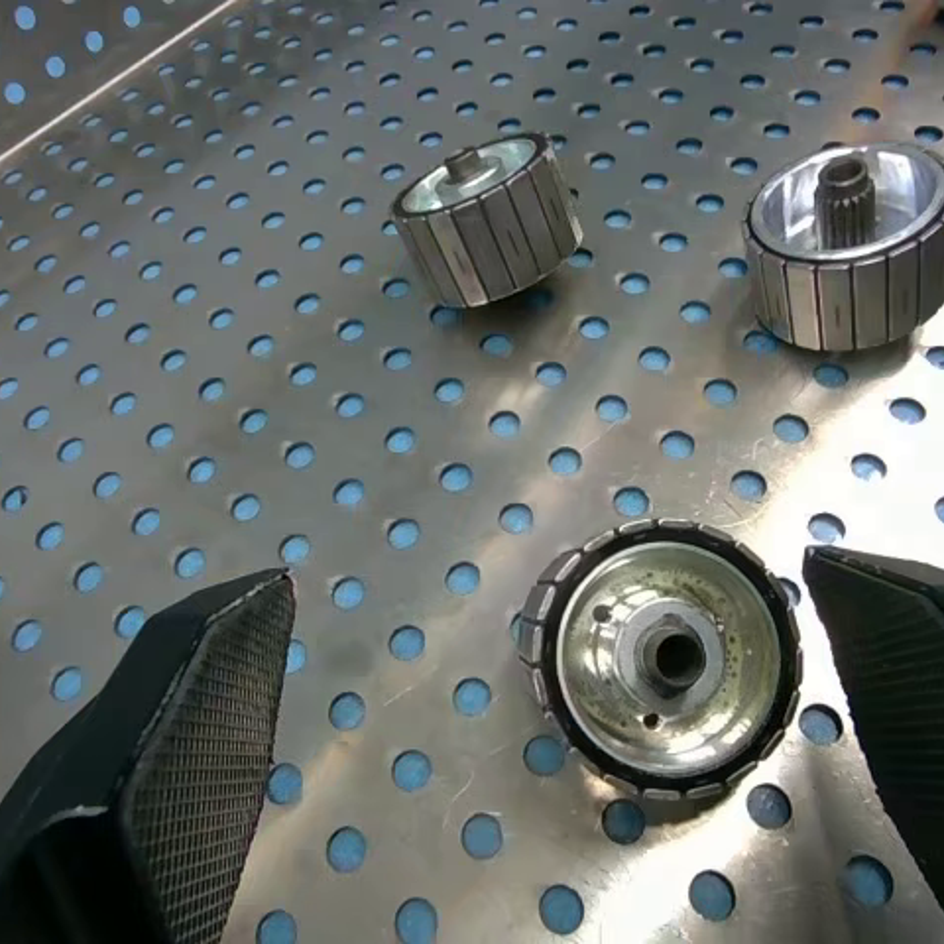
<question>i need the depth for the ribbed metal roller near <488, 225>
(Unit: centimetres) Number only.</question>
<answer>15.3</answer>
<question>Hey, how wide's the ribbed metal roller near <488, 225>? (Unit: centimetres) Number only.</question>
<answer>3.5</answer>
